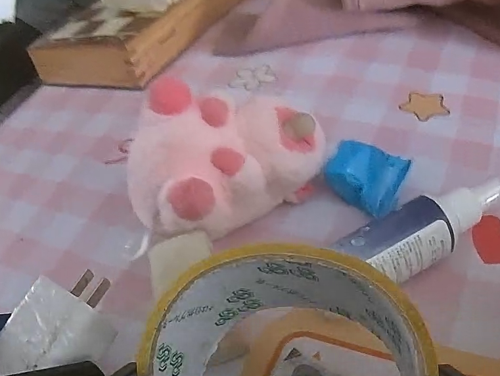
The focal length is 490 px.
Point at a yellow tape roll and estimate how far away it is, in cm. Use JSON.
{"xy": [228, 286], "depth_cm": 14.9}
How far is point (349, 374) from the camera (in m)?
0.221
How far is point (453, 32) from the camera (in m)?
0.390
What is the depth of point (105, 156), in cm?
35.3
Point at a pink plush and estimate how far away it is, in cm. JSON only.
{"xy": [210, 164], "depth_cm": 23.4}
